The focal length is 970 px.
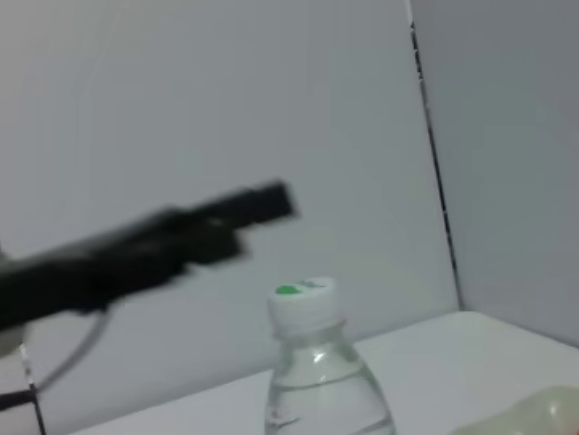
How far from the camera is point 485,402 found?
2.388 feet

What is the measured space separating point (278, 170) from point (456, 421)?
0.980 feet

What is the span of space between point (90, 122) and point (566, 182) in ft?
1.31

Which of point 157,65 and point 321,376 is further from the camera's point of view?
point 157,65

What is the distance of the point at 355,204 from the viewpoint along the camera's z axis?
922 mm

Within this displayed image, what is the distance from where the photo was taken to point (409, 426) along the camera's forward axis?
0.71 meters

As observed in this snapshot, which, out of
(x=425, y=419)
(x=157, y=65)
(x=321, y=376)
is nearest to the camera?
(x=321, y=376)

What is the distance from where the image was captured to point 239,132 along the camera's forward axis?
87.9cm

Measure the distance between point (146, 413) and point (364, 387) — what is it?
18.10 inches

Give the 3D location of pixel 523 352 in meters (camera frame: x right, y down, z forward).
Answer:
(0.197, 0.113, 0.813)

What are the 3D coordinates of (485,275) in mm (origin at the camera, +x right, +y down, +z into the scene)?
(186, 55, 916)

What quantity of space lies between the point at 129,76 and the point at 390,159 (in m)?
0.26

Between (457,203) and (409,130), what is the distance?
0.274 feet

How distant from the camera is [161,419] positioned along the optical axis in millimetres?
835

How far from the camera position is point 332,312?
1.368ft

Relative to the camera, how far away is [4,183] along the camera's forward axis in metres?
0.83

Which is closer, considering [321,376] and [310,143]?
[321,376]

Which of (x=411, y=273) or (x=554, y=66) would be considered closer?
(x=554, y=66)

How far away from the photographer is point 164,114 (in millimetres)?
856

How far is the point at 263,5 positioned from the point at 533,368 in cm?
39.1

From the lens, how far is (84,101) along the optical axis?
834 mm

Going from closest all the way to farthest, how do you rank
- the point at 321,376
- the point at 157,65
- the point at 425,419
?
the point at 321,376
the point at 425,419
the point at 157,65

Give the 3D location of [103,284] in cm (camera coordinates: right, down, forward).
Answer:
(-8.9, 3.2, 47.3)
